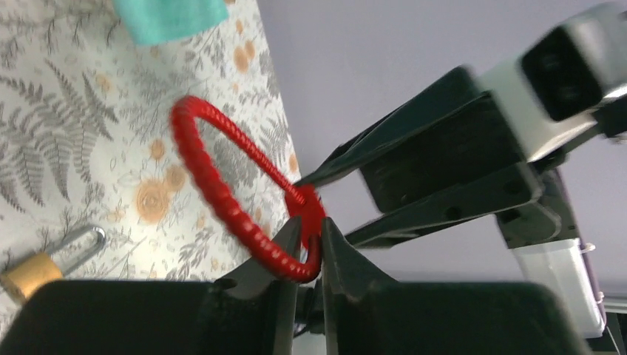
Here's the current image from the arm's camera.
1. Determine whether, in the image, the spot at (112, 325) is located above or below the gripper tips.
below
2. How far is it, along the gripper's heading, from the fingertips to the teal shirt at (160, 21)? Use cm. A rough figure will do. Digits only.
20
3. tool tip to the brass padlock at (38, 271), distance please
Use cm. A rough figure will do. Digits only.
21
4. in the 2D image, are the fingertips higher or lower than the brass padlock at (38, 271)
higher
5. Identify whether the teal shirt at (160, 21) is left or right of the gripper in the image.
left
